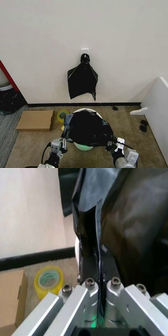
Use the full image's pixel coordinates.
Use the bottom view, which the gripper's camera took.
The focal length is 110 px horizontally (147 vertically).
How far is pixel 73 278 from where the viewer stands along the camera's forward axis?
55.0cm

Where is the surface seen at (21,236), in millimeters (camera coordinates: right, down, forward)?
(-284, -52, 519)

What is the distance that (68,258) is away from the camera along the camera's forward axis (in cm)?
63.1

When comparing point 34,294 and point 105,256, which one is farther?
point 34,294

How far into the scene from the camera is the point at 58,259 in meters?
0.618

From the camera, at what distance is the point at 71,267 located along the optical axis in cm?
59.5

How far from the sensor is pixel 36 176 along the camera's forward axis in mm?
434

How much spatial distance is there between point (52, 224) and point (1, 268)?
298 millimetres

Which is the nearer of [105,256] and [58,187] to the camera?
[105,256]

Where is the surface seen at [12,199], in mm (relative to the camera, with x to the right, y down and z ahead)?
(-279, -155, 447)

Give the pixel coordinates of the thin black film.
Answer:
[135,220]

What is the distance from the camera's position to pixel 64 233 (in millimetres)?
567

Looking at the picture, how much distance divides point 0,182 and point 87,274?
1.585 feet

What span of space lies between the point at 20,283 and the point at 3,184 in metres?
0.283

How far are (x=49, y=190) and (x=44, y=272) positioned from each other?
264 millimetres

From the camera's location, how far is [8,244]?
20.50 inches

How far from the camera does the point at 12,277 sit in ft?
1.494
